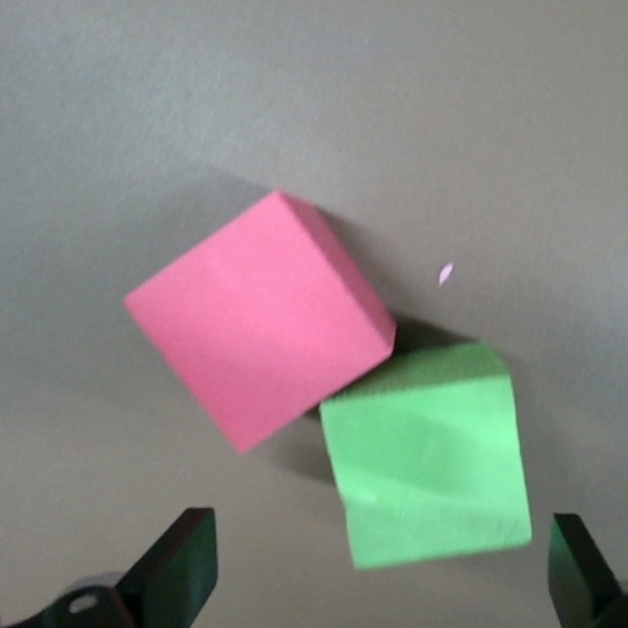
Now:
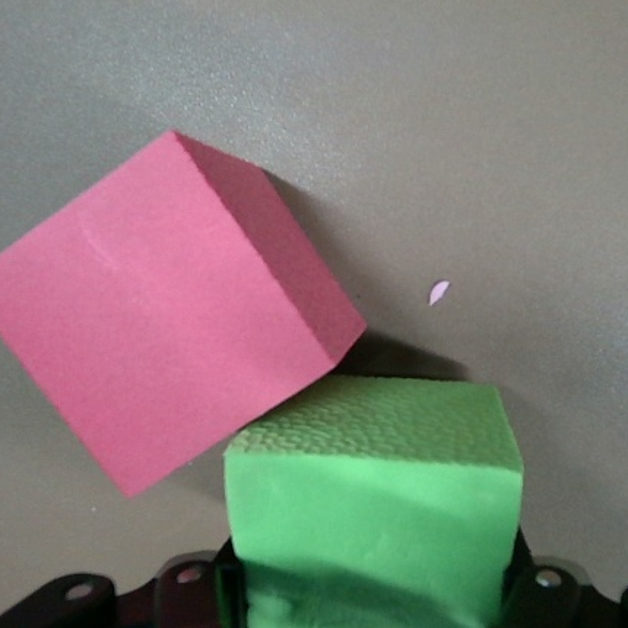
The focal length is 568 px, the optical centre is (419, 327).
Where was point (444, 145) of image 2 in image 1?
[442, 160]
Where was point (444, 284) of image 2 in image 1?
[449, 266]
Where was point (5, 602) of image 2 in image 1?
[113, 552]
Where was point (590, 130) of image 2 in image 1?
[552, 141]
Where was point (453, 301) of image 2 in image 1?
[457, 279]
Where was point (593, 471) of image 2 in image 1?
[576, 405]
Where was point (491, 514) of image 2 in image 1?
[504, 415]
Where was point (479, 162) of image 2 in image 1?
[469, 171]
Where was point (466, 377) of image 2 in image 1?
[471, 339]
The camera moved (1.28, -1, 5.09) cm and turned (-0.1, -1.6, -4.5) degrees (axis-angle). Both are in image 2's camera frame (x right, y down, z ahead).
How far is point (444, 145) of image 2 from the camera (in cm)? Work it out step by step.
Match in image 1: (442, 160)
Lens distortion: small
Without the rotation = (442, 160) rotated by (0.1, 1.6, 4.5) degrees = (471, 162)
Disparity in x = 471 - 444 = 27 px
Pixels from centre = 471 - 419 = 52 px
Depth = (focal length * move right - pixels from centre * move ahead) / disparity = (568 * 1.28 - 52 * 5.09) / 27 = (727.04 - 264.68) / 27 = 462.36 / 27 = 17.1 cm
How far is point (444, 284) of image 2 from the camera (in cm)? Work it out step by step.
Match in image 1: (449, 266)
Lens distortion: small
Without the rotation = (449, 266) rotated by (0.1, 1.6, 4.5) degrees = (470, 268)
Disparity in x = 470 - 444 = 26 px
Pixels from centre = 470 - 419 = 51 px
Depth = (focal length * move right - pixels from centre * move ahead) / disparity = (568 * 1.28 - 51 * 5.09) / 26 = (727.04 - 259.59) / 26 = 467.45 / 26 = 18.0 cm
